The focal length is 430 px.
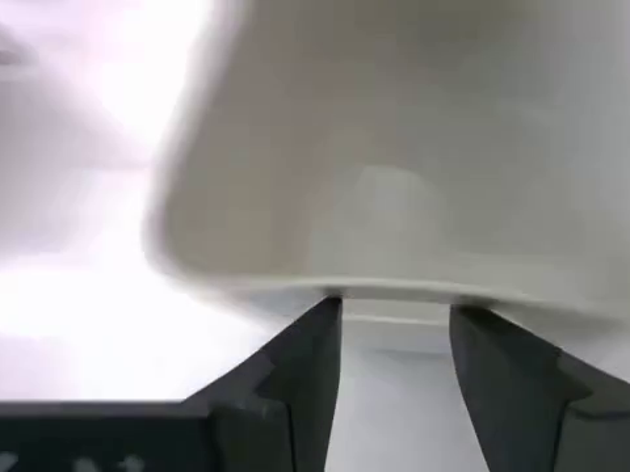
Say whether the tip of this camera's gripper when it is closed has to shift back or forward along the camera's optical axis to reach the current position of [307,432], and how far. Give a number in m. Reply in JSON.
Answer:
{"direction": "back", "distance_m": 0.040}

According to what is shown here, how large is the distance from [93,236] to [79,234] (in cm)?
1.1

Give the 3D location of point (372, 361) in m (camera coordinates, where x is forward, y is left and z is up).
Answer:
(0.186, -0.026, -0.056)

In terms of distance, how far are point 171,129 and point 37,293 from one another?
0.122 m

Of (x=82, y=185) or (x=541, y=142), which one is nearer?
(x=541, y=142)

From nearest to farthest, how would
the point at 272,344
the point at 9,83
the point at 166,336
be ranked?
the point at 272,344
the point at 166,336
the point at 9,83

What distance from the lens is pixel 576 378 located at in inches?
2.37

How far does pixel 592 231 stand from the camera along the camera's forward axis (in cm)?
16.6

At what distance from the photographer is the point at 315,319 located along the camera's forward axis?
0.089 metres

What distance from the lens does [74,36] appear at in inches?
13.47

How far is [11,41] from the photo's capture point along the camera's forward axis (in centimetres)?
36.3

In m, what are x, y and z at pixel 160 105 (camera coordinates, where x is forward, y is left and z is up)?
(0.286, 0.099, 0.084)

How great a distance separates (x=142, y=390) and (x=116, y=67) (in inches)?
8.84

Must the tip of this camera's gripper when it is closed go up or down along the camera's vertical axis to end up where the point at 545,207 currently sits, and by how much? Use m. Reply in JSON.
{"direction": "up", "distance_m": 0.032}

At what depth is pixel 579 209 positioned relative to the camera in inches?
6.76

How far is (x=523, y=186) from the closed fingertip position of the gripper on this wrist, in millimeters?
112

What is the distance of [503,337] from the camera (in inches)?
3.00

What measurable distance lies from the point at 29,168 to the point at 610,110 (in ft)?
1.139

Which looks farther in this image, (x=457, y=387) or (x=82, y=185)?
(x=82, y=185)

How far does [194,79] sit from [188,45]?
33 mm

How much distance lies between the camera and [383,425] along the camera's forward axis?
0.575ft

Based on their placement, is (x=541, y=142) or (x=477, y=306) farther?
(x=541, y=142)

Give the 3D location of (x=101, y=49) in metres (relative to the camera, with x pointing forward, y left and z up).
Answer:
(0.326, 0.154, 0.136)

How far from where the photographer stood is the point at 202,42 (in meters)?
0.296

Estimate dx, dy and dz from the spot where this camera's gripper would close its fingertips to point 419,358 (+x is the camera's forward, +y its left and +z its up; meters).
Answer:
(0.072, -0.024, -0.033)

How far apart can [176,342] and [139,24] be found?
9.45 inches

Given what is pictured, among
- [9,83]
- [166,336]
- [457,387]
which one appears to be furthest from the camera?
[9,83]
